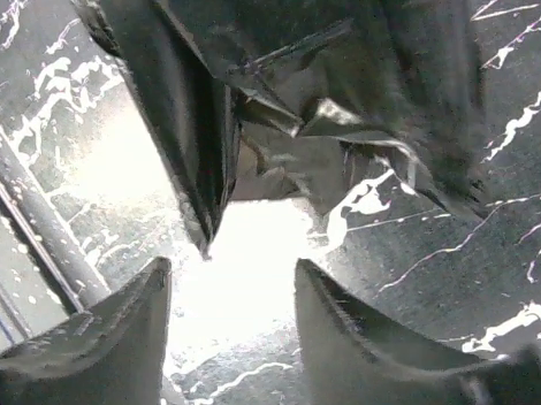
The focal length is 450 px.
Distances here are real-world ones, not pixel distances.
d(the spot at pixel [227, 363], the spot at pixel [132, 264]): 4.1 inches
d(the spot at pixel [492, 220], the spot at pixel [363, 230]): 3.1 inches
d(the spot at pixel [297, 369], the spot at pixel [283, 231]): 3.9 inches
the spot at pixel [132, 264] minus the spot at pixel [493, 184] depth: 2.1 inches
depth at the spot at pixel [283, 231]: 12.5 inches
